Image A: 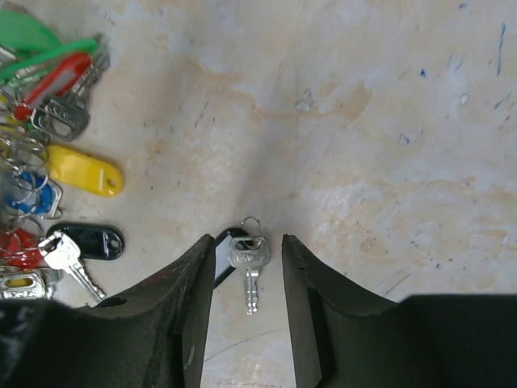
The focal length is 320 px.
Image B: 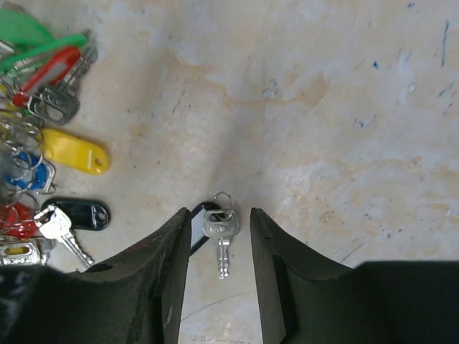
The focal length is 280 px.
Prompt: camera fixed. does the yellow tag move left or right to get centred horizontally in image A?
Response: right

